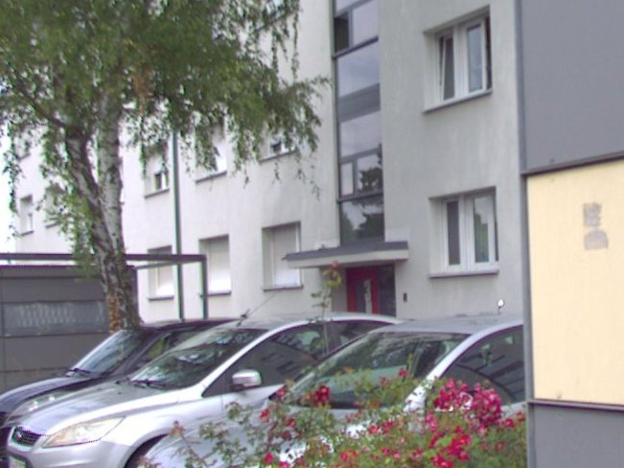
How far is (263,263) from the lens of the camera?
21369 millimetres

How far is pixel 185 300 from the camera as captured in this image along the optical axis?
81.3ft

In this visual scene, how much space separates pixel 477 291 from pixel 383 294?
3.12 meters

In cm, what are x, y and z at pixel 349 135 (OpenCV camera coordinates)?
(79, -184, 1896)

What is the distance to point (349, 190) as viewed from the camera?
62.0ft

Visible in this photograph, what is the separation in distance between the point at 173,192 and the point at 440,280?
11.1 m

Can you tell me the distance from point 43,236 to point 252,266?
16006 millimetres

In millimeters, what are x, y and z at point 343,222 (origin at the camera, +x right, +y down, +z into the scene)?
(670, -190, 18791)

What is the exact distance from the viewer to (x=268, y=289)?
68.7 feet

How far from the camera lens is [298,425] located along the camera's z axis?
17.1ft

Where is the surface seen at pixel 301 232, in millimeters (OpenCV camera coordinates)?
(-165, -3, 19756)

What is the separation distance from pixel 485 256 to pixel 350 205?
3.99 metres

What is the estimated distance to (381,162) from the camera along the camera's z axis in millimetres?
19755

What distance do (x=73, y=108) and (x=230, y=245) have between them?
11.1m

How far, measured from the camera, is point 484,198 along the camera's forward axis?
15746 millimetres

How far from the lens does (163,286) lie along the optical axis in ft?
87.8

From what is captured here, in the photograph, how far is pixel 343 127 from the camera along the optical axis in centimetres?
1898
